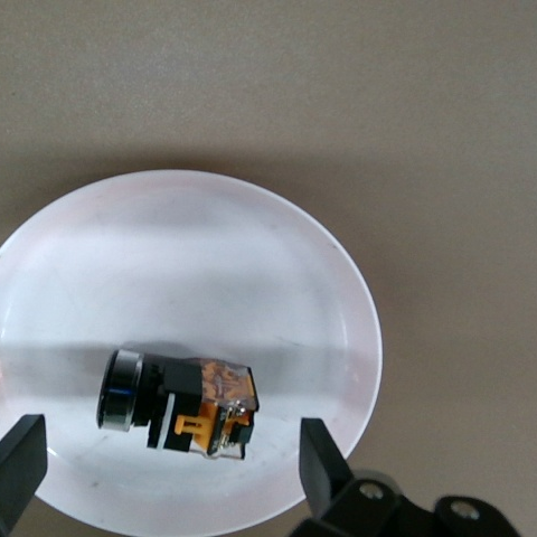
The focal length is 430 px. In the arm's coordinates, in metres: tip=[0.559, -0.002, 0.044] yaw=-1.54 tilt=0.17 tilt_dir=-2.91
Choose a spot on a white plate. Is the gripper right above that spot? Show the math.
White plate: pixel (181, 263)
Going straight down, the gripper lands at: (177, 409)
Gap right in the image ≈ 0.003 m
Gap up in the image ≈ 0.052 m
Image right, in the arm's axes = (cos(yaw), sin(yaw)) = (cos(-1.54), sin(-1.54)) = (0.031, -1.000)
Image up, in the arm's axes = (-sin(yaw), cos(yaw)) = (1.000, 0.031)
Move = gap right × image right + gap up × image up = 0.003 × (0.031, -1.000) + 0.052 × (1.000, 0.031) = (0.052, -0.001) m
New position = tip + move = (0.559, -0.002) + (0.052, -0.001) = (0.611, -0.003) m
Length of the move = √(0.052² + (-0.001)²) = 0.052 m
Lined up (within 0.02 m)? 0.052 ≥ 0.02, so no
